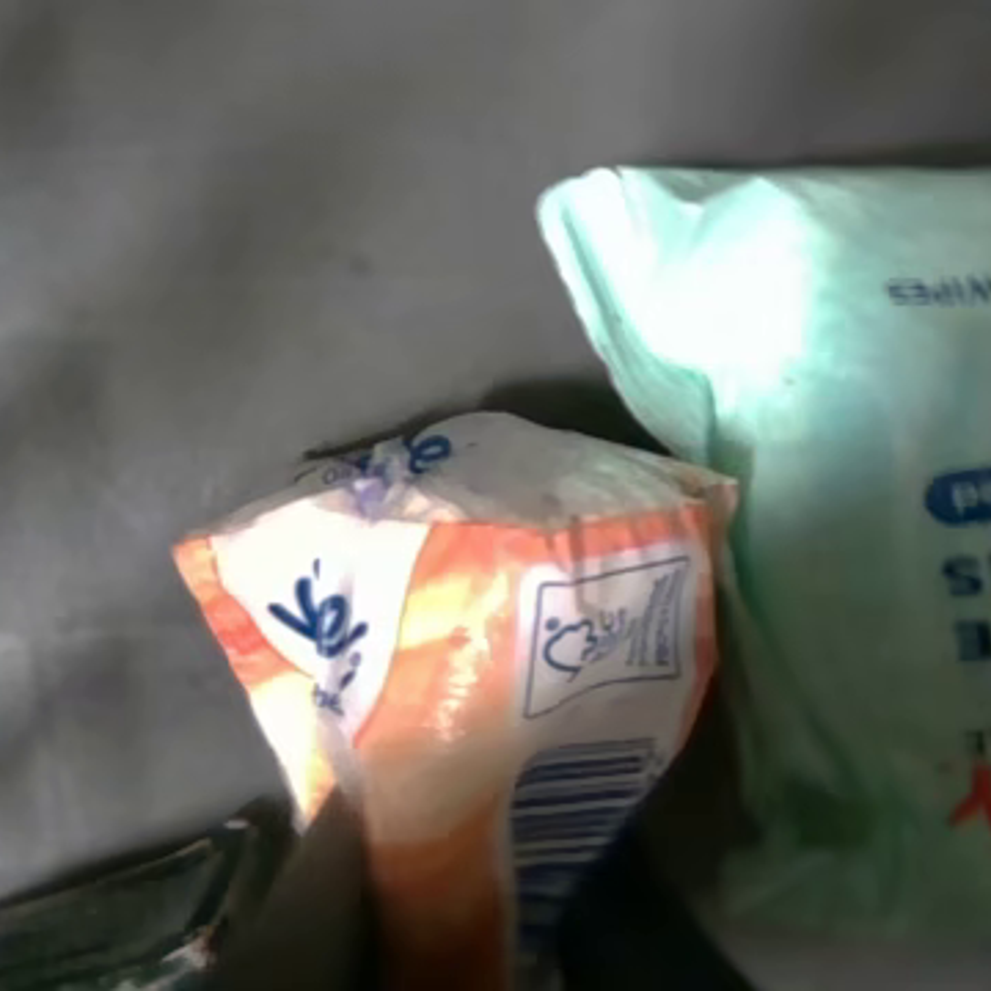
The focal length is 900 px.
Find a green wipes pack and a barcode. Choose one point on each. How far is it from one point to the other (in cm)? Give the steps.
Green wipes pack: at (934, 348), depth ≈ 8.3 cm
Barcode: at (587, 780), depth ≈ 7.1 cm
Difference in the image plane ≈ 5.0 cm
Depth difference = 8.3 - 7.1 = 1.2 cm
Distance = √(difference in the image plane² + depth difference²) = √(5.0² + 1.2²) = 5.1 cm
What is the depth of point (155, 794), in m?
0.12
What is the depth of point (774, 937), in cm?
10.8
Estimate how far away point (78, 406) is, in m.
0.10
